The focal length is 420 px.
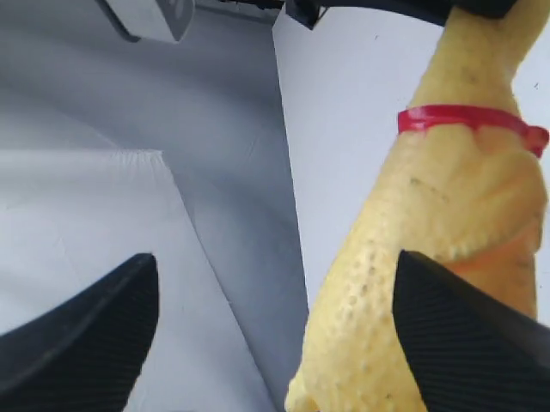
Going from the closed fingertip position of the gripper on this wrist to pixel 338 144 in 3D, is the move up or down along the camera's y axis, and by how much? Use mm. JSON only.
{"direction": "up", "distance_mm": 88}

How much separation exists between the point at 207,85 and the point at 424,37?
0.57 metres

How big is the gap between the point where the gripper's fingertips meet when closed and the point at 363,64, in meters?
0.45

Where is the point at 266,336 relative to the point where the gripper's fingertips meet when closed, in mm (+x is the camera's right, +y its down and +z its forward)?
(-14, 245, 668)

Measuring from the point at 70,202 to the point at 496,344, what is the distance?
0.76 meters

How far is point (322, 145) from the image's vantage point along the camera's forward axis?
60.4 centimetres

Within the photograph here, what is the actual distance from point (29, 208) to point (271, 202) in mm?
439

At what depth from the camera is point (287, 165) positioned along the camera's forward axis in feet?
3.04

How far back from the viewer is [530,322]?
8.0cm

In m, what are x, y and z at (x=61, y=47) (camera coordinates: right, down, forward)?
(-0.411, -0.270, 0.828)

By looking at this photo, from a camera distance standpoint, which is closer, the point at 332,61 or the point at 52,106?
the point at 332,61

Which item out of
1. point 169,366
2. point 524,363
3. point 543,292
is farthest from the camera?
point 169,366

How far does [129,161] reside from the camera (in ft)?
2.55

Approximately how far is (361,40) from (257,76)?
479 millimetres

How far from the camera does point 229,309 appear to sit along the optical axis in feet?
2.55

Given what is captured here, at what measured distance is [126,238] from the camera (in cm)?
74.3

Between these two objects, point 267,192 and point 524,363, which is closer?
point 524,363

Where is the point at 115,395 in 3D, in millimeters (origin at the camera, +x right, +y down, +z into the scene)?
(-34, 44, 91)

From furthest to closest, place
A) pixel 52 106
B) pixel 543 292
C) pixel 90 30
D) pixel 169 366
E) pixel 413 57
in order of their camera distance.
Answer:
1. pixel 90 30
2. pixel 52 106
3. pixel 169 366
4. pixel 413 57
5. pixel 543 292

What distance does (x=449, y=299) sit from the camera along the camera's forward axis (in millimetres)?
89

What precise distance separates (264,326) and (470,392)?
2.453ft

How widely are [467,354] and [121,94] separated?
0.85 metres

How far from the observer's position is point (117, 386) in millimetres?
92

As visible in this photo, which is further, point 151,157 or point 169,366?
point 151,157

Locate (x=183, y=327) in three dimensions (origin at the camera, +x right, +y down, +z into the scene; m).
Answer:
(-0.155, 0.243, 0.734)

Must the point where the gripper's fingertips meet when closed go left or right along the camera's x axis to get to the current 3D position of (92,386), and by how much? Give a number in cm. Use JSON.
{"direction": "left", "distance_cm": 3.5}

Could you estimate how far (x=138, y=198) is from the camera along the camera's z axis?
2.523 ft
